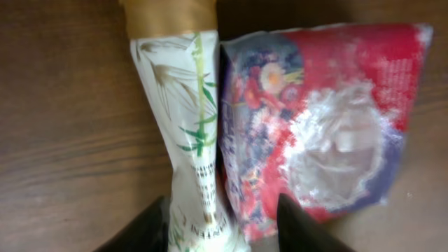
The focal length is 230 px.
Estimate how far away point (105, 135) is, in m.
0.164
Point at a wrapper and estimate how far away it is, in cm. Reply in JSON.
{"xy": [319, 90], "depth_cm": 11.7}
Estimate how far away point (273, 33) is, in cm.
12.0
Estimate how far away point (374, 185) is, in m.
0.155
